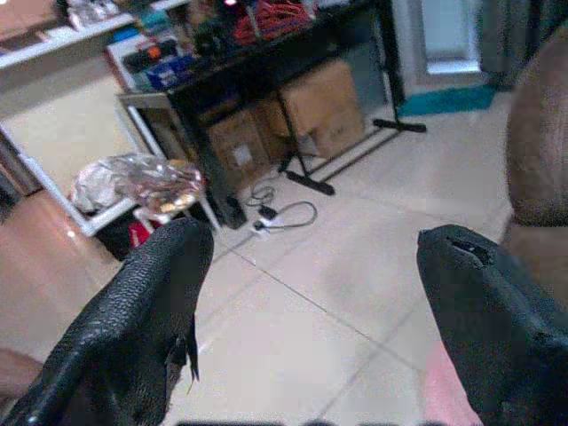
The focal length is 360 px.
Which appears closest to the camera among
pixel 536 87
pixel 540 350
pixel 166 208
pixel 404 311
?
pixel 540 350

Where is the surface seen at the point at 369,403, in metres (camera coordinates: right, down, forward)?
(0.199, 0.473, 0.884)

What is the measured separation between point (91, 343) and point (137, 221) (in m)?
1.735

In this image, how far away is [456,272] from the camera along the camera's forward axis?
0.080 m

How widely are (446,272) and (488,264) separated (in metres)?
0.013

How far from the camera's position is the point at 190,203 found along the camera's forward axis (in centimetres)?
146.3

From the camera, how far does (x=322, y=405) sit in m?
0.912

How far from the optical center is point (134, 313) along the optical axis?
6.2 centimetres

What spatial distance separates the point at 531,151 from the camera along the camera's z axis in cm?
61.9

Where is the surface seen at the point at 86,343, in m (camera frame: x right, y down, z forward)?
(-0.031, 0.020, 0.055)

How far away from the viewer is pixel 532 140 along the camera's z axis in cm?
61.6

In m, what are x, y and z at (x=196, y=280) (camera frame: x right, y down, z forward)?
(-0.022, 0.016, 0.085)

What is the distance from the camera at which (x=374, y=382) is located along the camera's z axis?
91.7 centimetres

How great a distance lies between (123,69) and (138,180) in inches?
23.35

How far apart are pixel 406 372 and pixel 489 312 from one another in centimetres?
96.5

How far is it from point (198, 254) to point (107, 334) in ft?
0.092

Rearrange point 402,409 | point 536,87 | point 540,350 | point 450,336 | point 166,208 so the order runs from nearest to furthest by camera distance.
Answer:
point 540,350 < point 450,336 < point 536,87 < point 402,409 < point 166,208

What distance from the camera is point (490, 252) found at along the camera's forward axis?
72mm

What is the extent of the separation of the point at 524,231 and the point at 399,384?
47.7 centimetres

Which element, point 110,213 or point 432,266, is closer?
point 432,266

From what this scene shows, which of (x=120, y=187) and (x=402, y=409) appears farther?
(x=120, y=187)

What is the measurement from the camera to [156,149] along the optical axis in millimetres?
1675

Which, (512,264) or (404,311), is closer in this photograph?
(512,264)
